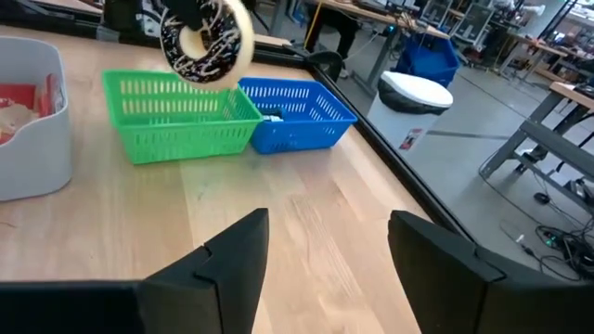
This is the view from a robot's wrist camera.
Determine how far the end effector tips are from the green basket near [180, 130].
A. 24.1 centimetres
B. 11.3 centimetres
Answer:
A
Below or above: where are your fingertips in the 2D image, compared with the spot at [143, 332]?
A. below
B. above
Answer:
B
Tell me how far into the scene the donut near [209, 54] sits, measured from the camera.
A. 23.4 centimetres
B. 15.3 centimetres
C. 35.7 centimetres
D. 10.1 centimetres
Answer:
A
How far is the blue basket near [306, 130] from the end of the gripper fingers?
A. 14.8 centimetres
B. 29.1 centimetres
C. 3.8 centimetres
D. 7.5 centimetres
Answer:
B
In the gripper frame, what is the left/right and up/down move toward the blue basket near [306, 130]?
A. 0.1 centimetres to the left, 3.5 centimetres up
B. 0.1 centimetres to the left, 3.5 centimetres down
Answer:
B
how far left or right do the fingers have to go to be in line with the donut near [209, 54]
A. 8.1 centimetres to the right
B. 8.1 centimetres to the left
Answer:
B
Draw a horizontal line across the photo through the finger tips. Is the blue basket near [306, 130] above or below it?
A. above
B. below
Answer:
A
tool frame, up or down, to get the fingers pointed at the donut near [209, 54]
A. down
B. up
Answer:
B
